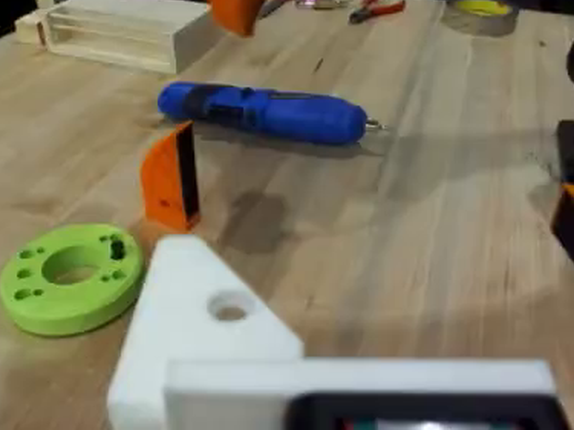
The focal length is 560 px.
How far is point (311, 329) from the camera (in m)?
0.35
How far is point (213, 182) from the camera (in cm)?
48.0
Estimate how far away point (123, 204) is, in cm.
45.2
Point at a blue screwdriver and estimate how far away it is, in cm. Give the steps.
Position in the image: (302, 117)
Edges: (158, 99), (383, 127)
Apparent size = sqrt((383 - 158)^2 + (127 - 99)^2) = 227 px
Physical size ≈ 22.6 cm
Distance = focal length * physical size / apparent size = 560 * 22.6 / 227 = 55.8 cm
